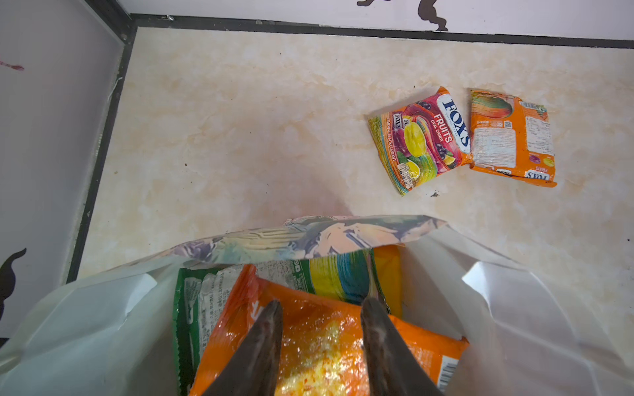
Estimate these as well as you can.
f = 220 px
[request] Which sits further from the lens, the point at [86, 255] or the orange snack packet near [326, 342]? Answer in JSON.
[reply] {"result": "point at [86, 255]"}
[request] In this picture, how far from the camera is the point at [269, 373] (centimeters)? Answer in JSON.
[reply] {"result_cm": 7.8}
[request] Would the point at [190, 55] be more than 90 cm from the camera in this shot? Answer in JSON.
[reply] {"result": false}
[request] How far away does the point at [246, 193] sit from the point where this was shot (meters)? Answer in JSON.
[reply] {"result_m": 0.351}
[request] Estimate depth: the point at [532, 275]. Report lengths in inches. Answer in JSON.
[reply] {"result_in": 3.4}
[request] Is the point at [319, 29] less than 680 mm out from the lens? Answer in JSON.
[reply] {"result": true}
